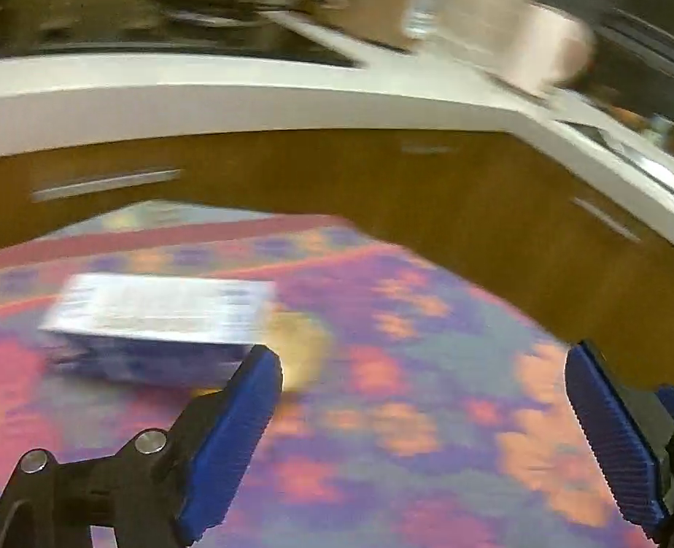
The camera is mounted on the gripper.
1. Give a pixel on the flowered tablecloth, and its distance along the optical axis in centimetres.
(425,538), 23 centimetres
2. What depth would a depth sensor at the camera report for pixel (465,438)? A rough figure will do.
29 centimetres.
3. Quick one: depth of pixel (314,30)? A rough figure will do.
78 centimetres.
